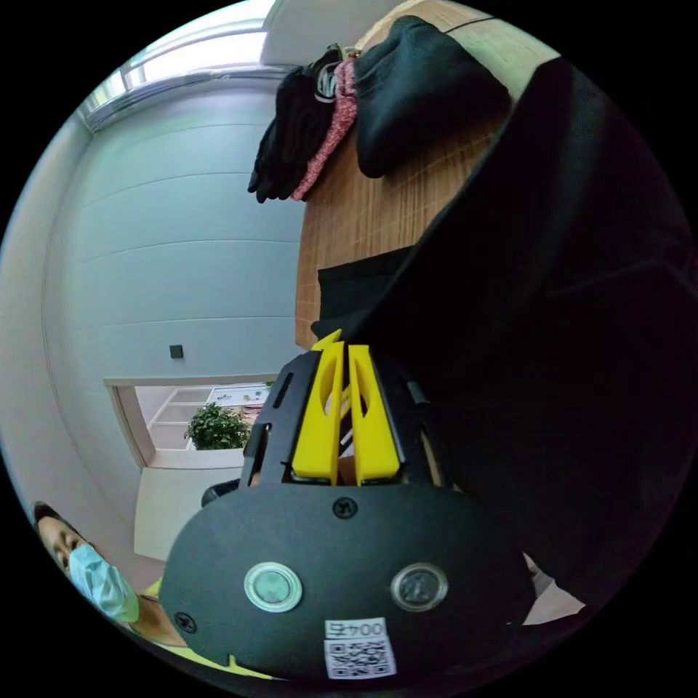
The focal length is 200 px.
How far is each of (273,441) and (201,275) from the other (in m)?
1.536

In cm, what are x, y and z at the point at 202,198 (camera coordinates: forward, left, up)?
(95.0, 105.2, 110.6)

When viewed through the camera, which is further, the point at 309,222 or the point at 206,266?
the point at 206,266

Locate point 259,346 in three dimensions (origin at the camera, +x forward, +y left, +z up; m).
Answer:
(1.374, 0.659, 0.066)

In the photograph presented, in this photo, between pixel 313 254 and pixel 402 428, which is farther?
pixel 313 254

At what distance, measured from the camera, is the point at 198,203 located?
948 mm

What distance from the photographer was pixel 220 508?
0.134 feet

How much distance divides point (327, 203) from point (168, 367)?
59.10 inches

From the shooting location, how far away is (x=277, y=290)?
1.329 m

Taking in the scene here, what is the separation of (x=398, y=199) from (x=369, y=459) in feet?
1.176

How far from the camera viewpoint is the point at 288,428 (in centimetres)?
7.1

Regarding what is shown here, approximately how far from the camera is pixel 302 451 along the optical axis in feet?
0.211

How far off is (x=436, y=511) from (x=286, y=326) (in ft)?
4.848

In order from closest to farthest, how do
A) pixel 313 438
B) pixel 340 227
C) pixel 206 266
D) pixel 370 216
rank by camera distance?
pixel 313 438
pixel 370 216
pixel 340 227
pixel 206 266

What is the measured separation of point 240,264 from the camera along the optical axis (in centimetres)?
119.1

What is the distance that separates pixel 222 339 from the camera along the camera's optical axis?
1262 mm

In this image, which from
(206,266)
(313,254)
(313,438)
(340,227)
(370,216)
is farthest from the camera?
(206,266)

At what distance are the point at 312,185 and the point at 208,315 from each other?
3.513ft

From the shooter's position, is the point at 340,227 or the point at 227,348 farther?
the point at 227,348

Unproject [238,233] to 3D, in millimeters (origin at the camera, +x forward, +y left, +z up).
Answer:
(1126, 775, 839)

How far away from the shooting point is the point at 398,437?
0.226 feet

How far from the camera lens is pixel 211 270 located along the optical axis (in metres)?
1.119

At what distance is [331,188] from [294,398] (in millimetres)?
677
